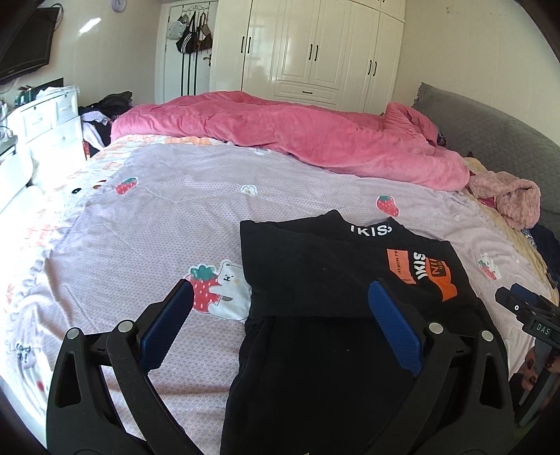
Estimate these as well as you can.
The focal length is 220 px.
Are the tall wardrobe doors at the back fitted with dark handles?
Yes, they are.
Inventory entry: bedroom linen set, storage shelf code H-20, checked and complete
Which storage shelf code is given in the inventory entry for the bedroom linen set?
The storage shelf code is H-20.
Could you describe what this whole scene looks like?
This is a bedroom with a large bed covered by a pale sheet with a strawberry print, and a black garment is spread out on it. A pink cover is bunched up across the far side, with tall white wardrobes behind it. Black gripper arms with blue pads reach in from the bottom of the picture.
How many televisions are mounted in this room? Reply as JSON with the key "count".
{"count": 1}
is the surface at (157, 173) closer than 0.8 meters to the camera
yes
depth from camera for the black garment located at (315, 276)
0.250 meters
